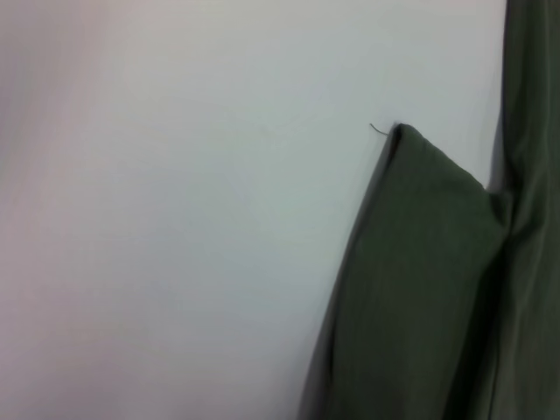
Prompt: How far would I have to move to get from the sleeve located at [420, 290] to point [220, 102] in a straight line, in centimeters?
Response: 11.7 centimeters

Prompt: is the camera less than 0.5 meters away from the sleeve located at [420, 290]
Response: yes

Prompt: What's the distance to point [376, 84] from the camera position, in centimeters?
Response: 22.9 centimeters

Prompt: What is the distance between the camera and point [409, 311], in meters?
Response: 0.220 meters

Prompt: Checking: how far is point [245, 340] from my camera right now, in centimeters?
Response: 17.1 centimeters

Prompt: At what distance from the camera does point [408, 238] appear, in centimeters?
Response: 22.7 centimeters

